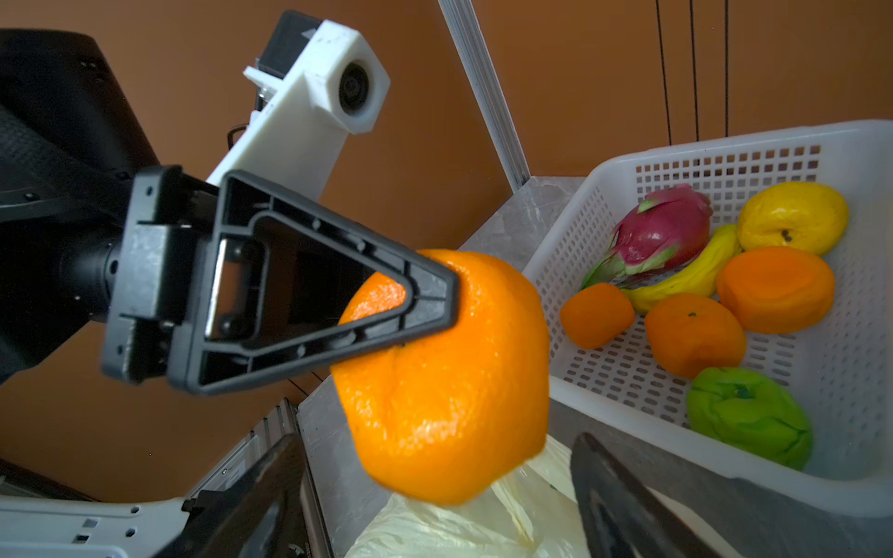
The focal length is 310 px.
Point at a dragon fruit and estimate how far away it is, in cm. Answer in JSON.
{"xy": [662, 231], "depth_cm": 34.8}
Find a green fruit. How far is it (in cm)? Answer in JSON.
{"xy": [749, 415], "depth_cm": 21.2}
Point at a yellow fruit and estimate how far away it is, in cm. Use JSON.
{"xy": [792, 217], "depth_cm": 29.4}
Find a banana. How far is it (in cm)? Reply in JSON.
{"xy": [691, 275], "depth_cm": 33.5}
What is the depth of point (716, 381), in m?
0.235
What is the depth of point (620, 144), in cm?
58.5
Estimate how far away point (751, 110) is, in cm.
42.4
